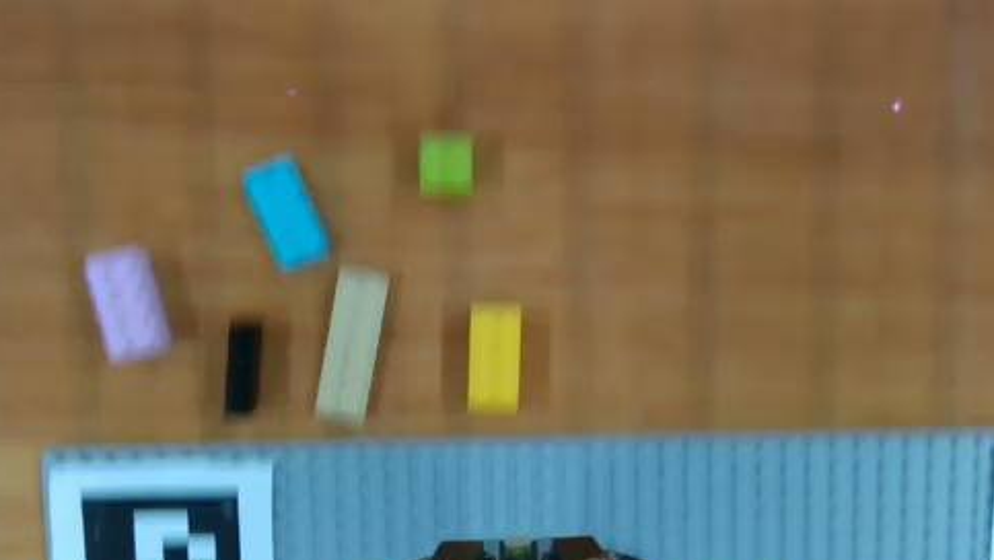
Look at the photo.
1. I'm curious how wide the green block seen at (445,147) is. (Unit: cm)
About 1.6 cm
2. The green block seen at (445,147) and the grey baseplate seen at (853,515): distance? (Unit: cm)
About 17.5 cm
